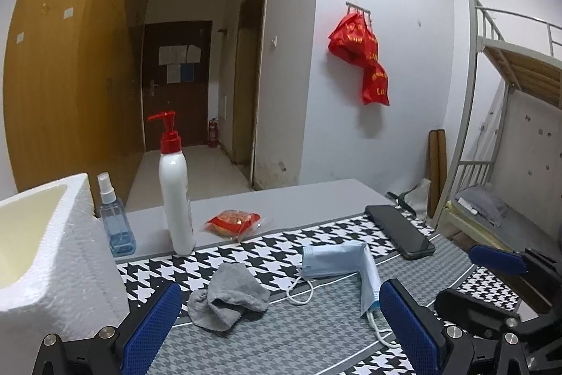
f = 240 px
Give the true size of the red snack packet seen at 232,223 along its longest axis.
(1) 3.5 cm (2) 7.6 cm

(2)

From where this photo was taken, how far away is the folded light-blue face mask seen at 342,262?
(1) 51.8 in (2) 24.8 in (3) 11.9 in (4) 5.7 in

(3)

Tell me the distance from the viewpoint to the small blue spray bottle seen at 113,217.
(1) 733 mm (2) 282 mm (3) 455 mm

(2)

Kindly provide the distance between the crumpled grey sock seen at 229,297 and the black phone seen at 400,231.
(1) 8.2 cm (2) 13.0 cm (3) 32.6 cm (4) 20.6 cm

(3)

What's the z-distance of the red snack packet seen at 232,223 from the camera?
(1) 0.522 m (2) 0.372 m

(2)

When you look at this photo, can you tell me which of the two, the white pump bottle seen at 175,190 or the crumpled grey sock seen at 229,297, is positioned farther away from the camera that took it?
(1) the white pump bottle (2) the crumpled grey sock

(1)

